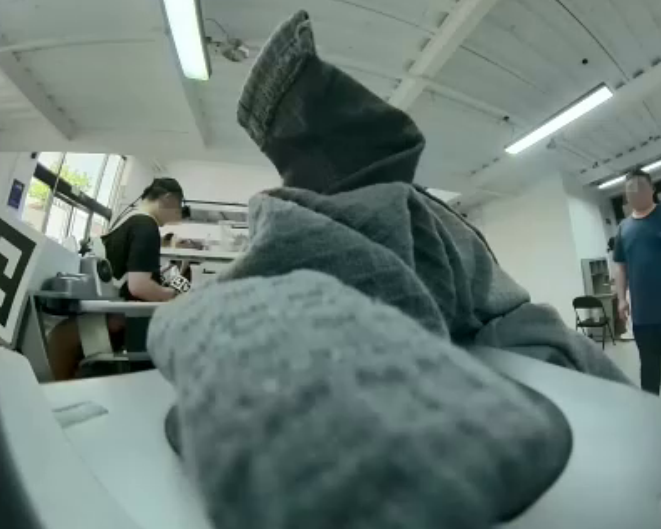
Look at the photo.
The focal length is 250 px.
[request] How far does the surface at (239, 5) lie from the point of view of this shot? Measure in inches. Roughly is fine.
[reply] 45 in
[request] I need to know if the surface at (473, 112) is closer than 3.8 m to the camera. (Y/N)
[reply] Y
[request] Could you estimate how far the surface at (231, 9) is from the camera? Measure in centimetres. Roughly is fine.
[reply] 116 cm
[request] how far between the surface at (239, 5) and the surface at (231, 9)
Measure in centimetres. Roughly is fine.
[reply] 7 cm
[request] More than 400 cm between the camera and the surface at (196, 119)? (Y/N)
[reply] N
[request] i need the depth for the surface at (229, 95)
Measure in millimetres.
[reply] 2079 mm
